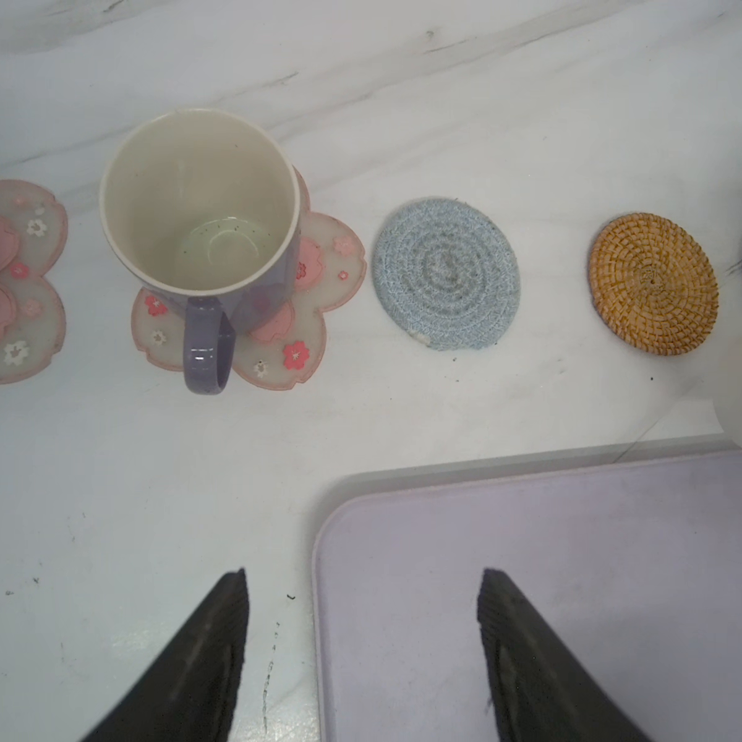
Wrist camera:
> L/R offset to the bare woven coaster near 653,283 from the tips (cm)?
right 22
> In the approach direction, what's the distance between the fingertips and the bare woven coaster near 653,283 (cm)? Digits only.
25
